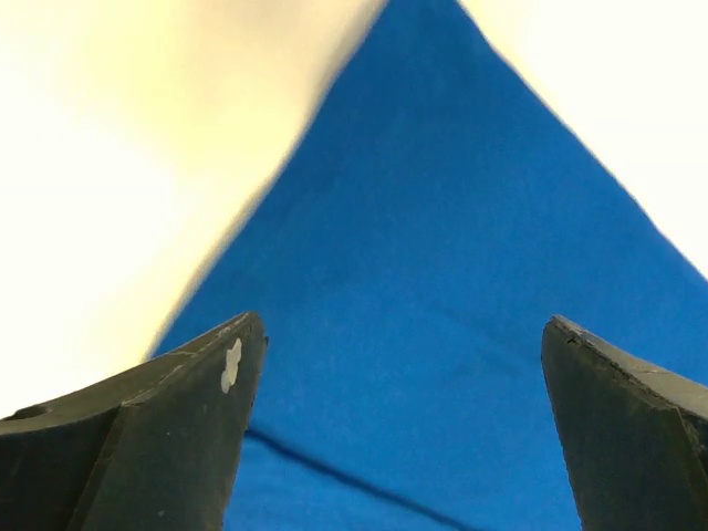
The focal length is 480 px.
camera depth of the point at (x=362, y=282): 24.1 cm
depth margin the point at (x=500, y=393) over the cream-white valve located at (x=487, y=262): can't see any cream-white valve
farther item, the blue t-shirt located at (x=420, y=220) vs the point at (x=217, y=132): the blue t-shirt located at (x=420, y=220)
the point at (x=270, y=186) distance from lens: 21.4 cm
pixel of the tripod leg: not in frame
